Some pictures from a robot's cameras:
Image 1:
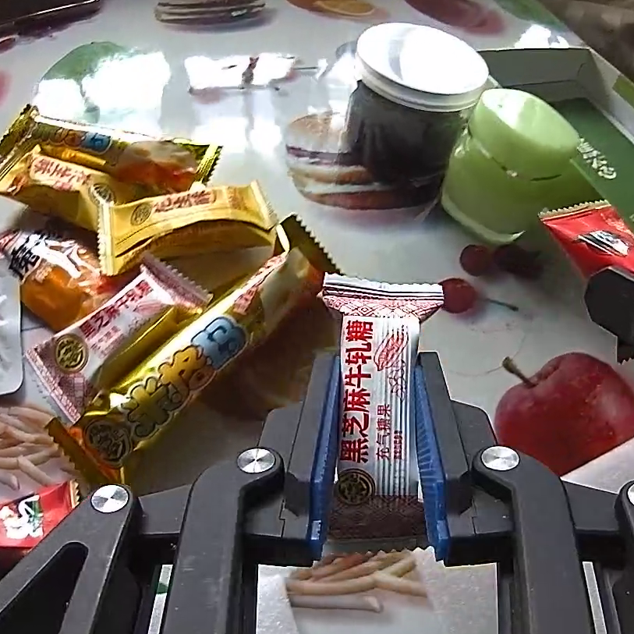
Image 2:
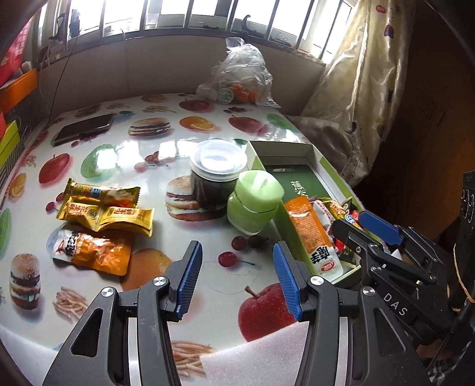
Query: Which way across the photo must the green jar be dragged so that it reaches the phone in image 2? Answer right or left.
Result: Left.
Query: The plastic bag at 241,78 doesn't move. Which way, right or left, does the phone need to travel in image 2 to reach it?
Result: Right.
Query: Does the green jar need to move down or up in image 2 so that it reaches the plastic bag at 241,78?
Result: Up.
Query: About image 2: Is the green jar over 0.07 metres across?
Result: No.
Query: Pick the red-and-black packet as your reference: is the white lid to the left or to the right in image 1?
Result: Left.
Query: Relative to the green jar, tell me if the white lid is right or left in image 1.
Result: Left.
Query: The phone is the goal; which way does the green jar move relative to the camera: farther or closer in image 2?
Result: Farther.
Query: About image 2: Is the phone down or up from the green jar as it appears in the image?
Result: Up.
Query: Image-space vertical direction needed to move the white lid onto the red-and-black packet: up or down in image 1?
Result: Down.
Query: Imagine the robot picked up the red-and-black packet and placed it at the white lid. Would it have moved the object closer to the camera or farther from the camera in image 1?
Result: Farther.
